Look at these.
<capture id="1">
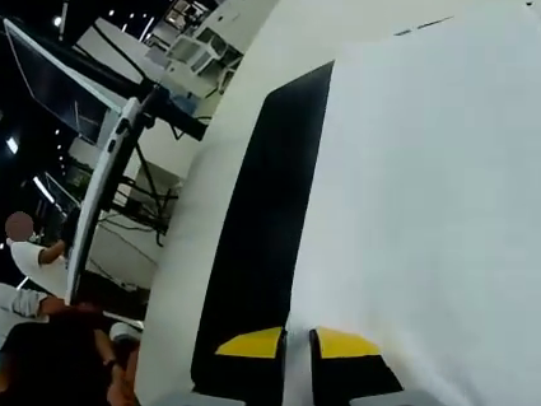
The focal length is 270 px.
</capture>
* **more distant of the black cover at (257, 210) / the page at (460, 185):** the black cover
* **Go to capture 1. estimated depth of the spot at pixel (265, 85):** 33.1 cm
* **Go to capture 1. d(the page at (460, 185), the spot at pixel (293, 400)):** 14.3 cm
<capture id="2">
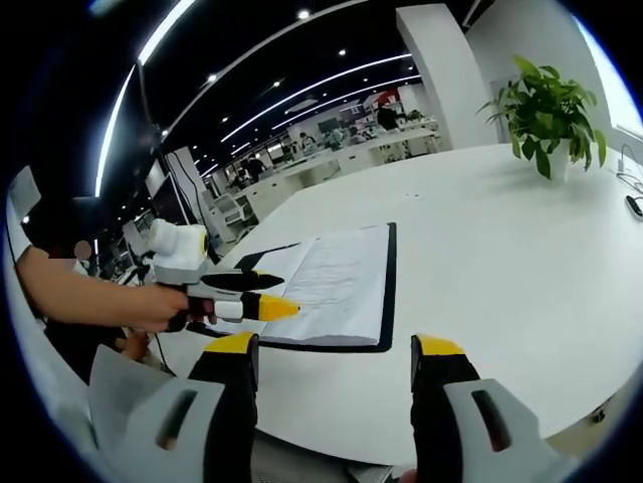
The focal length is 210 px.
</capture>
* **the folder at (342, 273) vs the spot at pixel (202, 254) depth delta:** 15.2 cm
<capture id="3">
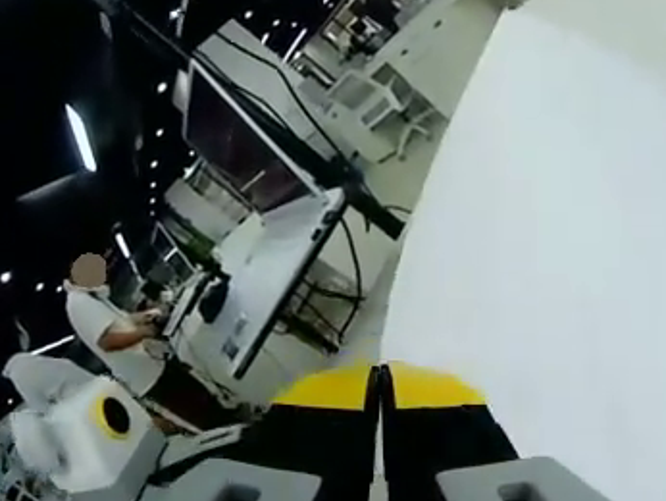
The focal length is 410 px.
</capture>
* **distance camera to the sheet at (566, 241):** 29.9 cm
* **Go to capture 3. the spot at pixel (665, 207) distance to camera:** 21.6 cm
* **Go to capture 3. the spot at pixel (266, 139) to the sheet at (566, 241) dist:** 34.3 cm
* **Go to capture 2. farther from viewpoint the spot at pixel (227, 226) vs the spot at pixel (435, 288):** the spot at pixel (227, 226)
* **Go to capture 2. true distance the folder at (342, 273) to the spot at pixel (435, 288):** 16.4 cm
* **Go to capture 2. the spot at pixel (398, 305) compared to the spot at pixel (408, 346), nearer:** the spot at pixel (408, 346)
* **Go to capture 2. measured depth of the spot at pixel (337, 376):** 21.3 cm
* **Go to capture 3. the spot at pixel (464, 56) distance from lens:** 229.1 cm
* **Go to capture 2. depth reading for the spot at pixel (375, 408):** 16.4 cm
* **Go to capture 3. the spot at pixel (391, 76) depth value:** 295.2 cm
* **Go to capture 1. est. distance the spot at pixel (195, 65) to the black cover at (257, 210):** 309.7 cm
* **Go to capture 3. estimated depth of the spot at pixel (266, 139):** 46.3 cm
